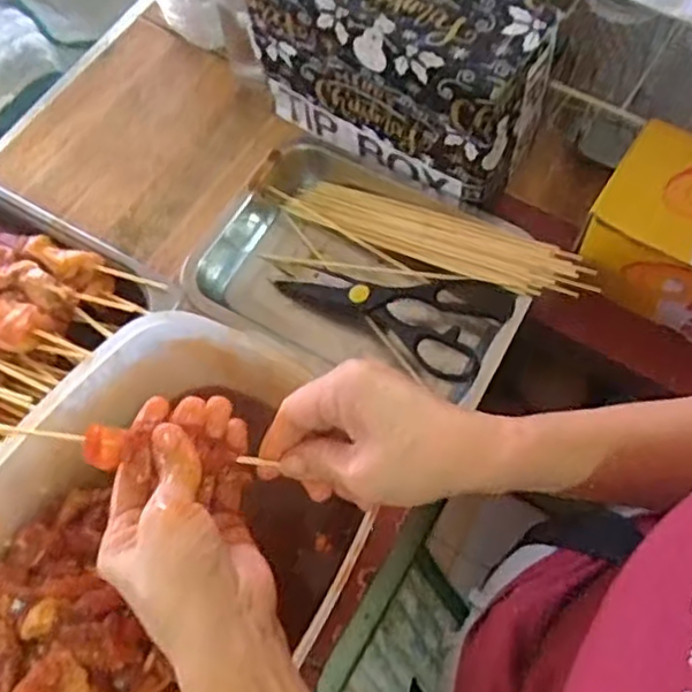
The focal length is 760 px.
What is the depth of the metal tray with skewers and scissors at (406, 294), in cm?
63.5
